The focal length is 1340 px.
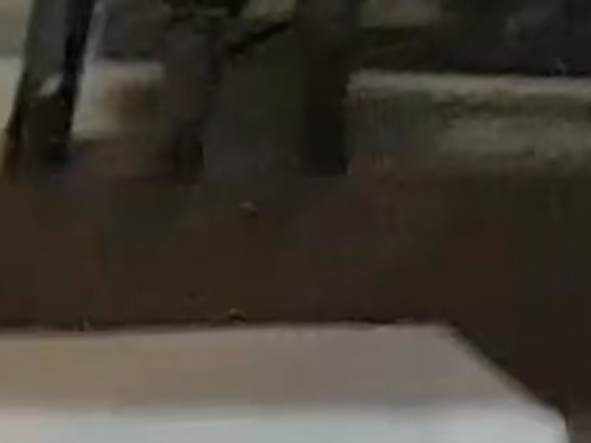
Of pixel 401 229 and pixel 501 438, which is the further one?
pixel 401 229

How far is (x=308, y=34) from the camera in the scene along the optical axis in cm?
83.8

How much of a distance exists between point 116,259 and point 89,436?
24.2 cm

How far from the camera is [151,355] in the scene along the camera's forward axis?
58.9 centimetres

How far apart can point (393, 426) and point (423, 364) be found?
0.098 ft

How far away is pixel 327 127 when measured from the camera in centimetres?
83.9

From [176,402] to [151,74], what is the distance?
296 mm

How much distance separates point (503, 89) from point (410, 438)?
33.7 centimetres

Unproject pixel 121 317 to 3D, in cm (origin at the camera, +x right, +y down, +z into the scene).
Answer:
(-10.2, 5.7, 79.8)

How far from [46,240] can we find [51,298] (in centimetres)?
3.4

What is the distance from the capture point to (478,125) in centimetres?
83.3

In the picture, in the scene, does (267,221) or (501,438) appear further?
(267,221)

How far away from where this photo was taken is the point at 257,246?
2.709 feet

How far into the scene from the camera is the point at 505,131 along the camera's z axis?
32.71 inches

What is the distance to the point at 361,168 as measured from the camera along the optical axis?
837mm

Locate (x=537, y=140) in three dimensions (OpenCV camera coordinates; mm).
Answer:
(149, -50, 827)

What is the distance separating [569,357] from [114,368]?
0.33 metres

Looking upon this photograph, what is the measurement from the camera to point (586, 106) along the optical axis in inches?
32.56

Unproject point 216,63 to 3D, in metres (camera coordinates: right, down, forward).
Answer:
(-0.048, -0.096, 0.833)

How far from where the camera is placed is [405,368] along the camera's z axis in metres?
0.57

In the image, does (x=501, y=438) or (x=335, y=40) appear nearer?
(x=501, y=438)
